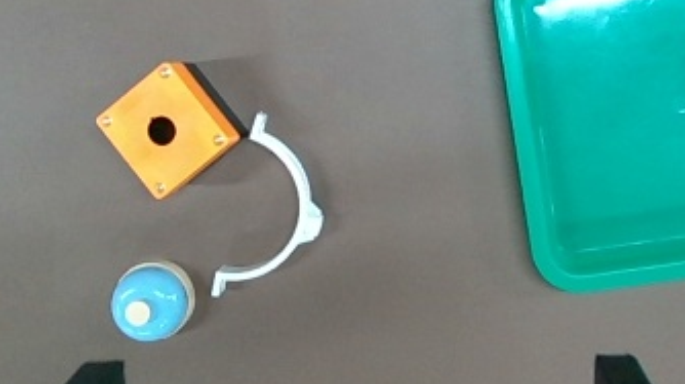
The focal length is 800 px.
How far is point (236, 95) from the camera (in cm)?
65.3
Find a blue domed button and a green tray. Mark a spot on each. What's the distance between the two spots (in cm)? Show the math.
Blue domed button: at (154, 294), depth: about 62.5 cm
Green tray: at (642, 192), depth: about 63.7 cm
Difference in the image plane: about 39.6 cm
Depth difference = 63.7 - 62.5 = 1.2 cm
Total distance = sqrt(difference in the image plane^2 + depth difference^2) = sqrt(39.6^2 + 1.2^2) = 39.6 cm
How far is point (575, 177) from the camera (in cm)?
64.0
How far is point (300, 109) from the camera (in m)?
0.651
